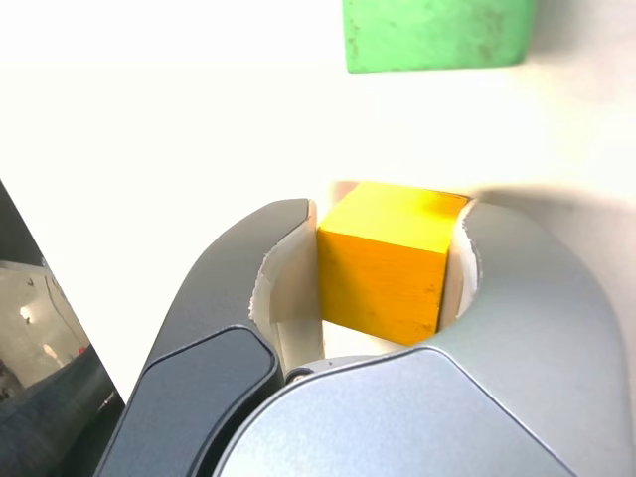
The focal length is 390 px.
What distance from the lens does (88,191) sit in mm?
244

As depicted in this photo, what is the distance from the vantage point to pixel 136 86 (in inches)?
7.11

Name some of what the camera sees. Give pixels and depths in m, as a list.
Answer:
- green cube (434, 34): 0.083 m
- yellow cube (387, 263): 0.104 m

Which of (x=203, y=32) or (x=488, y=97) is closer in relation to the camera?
(x=488, y=97)

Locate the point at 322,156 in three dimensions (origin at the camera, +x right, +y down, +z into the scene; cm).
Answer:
(0.3, -3.2, 15.1)

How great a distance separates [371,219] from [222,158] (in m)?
0.092

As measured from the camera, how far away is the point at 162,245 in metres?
0.234

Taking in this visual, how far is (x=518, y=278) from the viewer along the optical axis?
0.242ft

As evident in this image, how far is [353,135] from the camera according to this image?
141 millimetres

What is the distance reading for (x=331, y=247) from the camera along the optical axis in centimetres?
11.1

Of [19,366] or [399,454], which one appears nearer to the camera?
[399,454]

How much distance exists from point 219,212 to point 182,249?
0.155 ft

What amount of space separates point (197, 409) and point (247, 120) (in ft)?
0.410

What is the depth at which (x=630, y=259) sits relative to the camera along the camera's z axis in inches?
4.68

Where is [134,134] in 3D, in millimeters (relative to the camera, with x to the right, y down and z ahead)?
(-92, -53, 197)

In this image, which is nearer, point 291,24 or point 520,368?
point 520,368

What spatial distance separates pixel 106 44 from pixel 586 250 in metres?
0.211

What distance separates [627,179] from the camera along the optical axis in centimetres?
10.9
